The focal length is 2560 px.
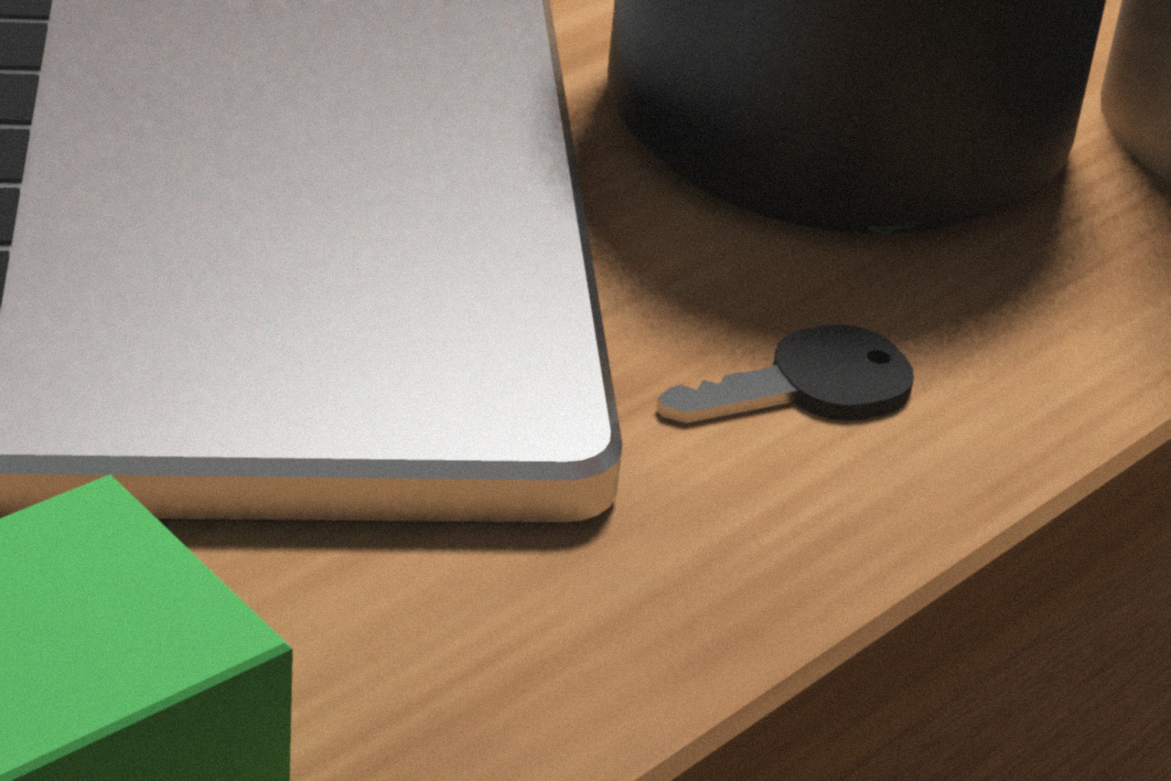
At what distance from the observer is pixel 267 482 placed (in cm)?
37.2

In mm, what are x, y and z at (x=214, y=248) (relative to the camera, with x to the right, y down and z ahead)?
(-60, -23, 415)

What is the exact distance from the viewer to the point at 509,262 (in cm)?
41.9

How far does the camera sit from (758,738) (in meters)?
0.359

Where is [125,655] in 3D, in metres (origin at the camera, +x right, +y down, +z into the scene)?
(-0.056, 0.032, 0.313)

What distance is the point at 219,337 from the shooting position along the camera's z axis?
395 mm

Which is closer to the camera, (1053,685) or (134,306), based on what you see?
(134,306)

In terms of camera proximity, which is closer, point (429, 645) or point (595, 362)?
point (429, 645)

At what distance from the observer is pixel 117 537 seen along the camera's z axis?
1.087 ft

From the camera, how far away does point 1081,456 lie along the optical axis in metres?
0.410

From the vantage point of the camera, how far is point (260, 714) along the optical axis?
1.051 feet

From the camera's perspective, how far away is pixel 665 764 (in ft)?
1.134

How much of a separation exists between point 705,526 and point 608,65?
0.415ft

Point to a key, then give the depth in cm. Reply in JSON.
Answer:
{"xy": [807, 379], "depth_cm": 41.5}

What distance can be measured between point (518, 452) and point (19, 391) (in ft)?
0.245

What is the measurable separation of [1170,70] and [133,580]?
0.238m

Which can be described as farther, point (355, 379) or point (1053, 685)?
point (1053, 685)

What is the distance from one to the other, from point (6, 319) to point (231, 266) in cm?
3.8
